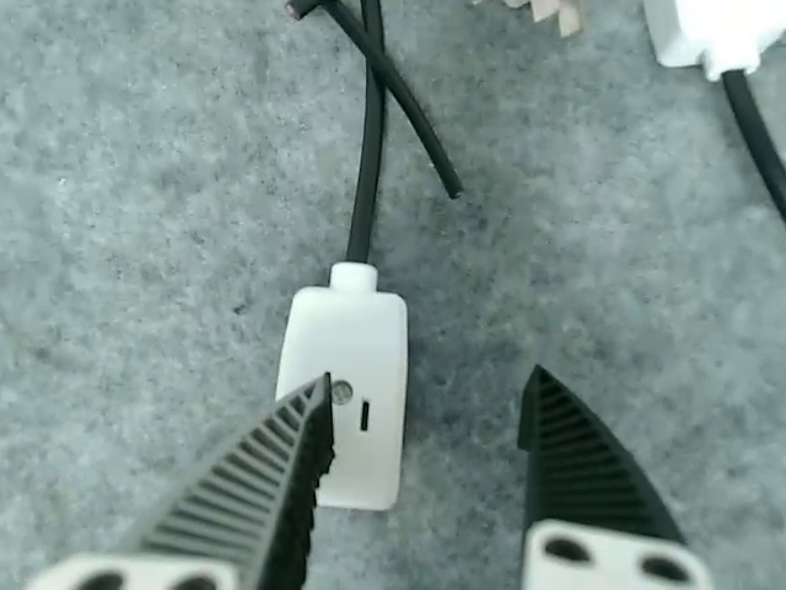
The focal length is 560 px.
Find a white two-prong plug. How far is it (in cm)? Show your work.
Position in the image: (348, 326)
Edge pixels: (334, 506), (349, 262)
Size in the image = √((349 - 334)² + (506 - 262)²) = 244 px
Real size ≈ 5.4 cm
Depth = focal length · real size / size in the image = 560 · 5.4 / 244 = 12.4 cm
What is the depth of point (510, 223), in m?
0.132
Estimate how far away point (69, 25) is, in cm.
13.4
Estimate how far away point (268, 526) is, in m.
0.079
